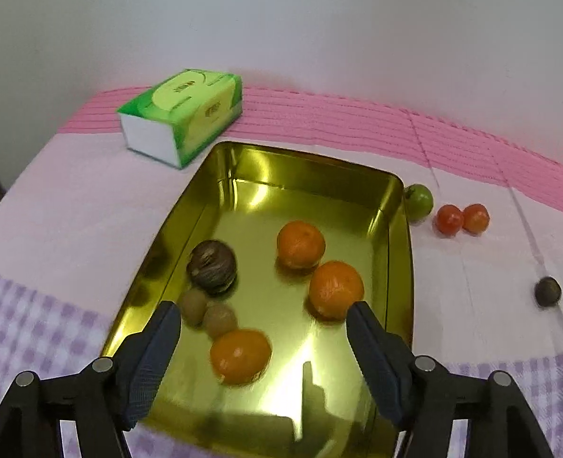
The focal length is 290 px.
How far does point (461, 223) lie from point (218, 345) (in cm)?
25.1

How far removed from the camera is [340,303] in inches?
7.55

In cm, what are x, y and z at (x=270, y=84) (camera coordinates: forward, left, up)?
(42.6, 1.4, 23.0)

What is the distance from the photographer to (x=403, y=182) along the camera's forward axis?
31.3 centimetres

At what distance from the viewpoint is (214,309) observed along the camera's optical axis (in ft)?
0.61

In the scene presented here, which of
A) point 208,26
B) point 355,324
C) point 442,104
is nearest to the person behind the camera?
point 355,324

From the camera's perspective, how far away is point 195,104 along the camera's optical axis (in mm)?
280

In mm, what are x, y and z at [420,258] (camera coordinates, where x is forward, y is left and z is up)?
(249, -129, -27)

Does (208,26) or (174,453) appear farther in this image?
(208,26)

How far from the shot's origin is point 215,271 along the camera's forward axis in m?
0.20

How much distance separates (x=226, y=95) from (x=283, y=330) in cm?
27.0

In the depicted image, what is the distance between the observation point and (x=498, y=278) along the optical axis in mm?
238

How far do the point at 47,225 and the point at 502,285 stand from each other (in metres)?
0.48

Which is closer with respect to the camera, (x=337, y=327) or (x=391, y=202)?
(x=337, y=327)

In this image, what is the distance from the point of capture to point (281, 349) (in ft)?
0.64

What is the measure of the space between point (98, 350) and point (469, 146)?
1.756 ft

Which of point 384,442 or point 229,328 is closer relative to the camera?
point 384,442

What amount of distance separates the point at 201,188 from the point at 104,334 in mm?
146

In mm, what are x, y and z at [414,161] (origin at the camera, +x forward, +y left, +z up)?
(340, -171, 85)

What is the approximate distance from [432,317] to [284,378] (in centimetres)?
13.0

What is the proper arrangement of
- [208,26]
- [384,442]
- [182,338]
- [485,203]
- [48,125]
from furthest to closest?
[48,125]
[208,26]
[485,203]
[182,338]
[384,442]

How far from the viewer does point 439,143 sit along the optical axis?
37.5cm

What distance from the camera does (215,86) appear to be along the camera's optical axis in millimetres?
306
